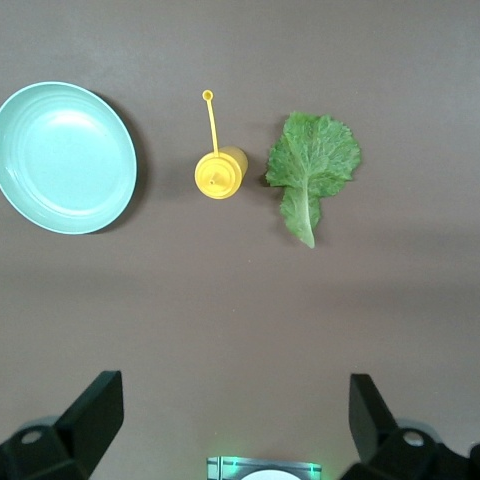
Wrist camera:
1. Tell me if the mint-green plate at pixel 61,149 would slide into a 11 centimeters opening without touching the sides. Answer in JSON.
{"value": false}
